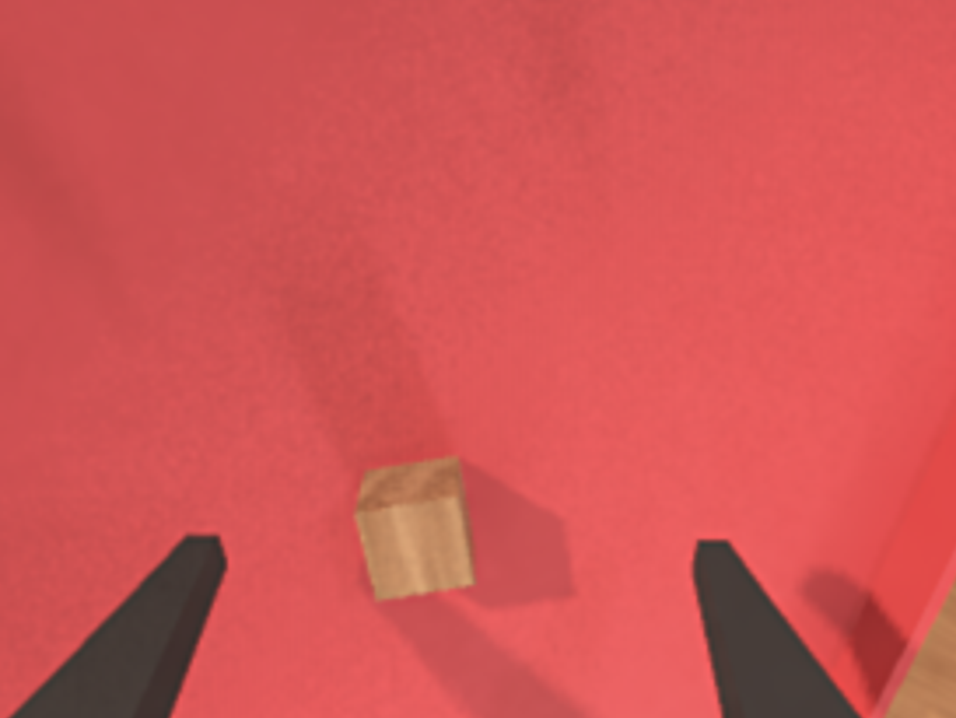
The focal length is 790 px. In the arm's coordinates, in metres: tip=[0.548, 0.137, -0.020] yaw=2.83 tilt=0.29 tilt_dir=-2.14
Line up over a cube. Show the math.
Cube: at (414, 527)
Where the gripper would land: (458, 534)
Offset right in the image ≈ -0.008 m
Offset up in the image ≈ 0.003 m
Image right, in the arm's axes = (cos(yaw), sin(yaw)) = (cos(2.83), sin(2.83)) = (-0.952, 0.307)
Image up, in the arm's axes = (-sin(yaw), cos(yaw)) = (-0.307, -0.952)
Move = offset right × image right + offset up × image up = -0.008 × (-0.952, 0.307) + 0.003 × (-0.307, -0.952) = (0.007, -0.005) m
Target = tip + move = (0.548, 0.137) + (0.007, -0.005) = (0.555, 0.132) m
Distance to move = √(0.007² + (-0.005)²) = 0.009 m
Lined up before the move (within 0.02 m)? 0.009 < 0.02, so yes
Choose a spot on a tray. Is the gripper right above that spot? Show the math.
Tray: at (379, 232)
Where the gripper would land: (458, 534)
Offset right in the image ≈ -0.014 m
Offset up in the image ≈ 0.052 m
Image right, in the arm's axes = (cos(yaw), sin(yaw)) = (cos(2.83), sin(2.83)) = (-0.952, 0.307)
Image up, in the arm's axes = (-sin(yaw), cos(yaw)) = (-0.307, -0.952)
Move = offset right × image right + offset up × image up = -0.014 × (-0.952, 0.307) + 0.052 × (-0.307, -0.952) = (-0.003, -0.054) m
Target = tip + move = (0.548, 0.137) + (-0.003, -0.054) = (0.545, 0.083) m
Distance to move = √((-0.003)² + (-0.054)²) = 0.054 m
Lined up (within 0.02 m)? 0.054 ≥ 0.02, so no
